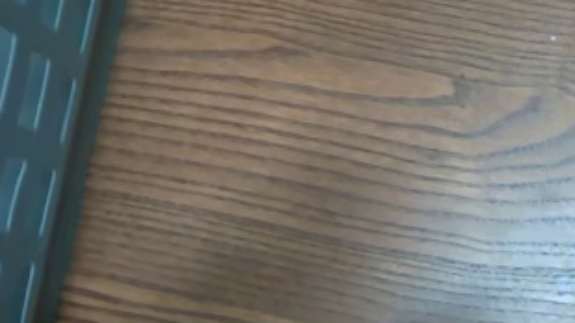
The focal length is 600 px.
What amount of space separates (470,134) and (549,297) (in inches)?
3.26

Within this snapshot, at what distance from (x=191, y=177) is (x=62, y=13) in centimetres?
8.7

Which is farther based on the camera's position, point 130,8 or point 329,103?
point 130,8

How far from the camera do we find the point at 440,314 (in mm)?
257

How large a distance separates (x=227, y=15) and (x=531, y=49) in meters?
0.146

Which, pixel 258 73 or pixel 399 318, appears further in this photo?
pixel 258 73

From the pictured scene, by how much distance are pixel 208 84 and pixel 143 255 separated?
0.280 ft

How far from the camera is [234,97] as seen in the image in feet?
0.977

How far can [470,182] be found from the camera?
0.267 metres

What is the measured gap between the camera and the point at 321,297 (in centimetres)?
27.0

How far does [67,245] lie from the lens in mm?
291

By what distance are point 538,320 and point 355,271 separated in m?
0.085

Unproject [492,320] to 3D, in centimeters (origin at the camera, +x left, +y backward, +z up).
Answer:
(-9.1, -25.2, -7.0)

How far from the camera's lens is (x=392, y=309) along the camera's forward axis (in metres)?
0.262

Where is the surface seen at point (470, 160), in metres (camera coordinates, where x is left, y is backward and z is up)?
(-0.084, -0.269, 0.001)

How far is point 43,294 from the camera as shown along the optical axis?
0.266m

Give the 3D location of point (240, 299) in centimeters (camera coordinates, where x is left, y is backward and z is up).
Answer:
(2.1, -27.7, -6.3)

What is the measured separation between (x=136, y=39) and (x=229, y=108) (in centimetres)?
5.8

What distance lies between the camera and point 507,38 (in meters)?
0.277

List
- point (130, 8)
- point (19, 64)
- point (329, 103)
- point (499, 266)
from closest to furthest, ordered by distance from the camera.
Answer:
point (19, 64)
point (499, 266)
point (329, 103)
point (130, 8)

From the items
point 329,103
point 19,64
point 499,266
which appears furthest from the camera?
point 329,103

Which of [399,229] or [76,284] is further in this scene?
[76,284]

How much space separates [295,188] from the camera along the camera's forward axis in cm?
28.3
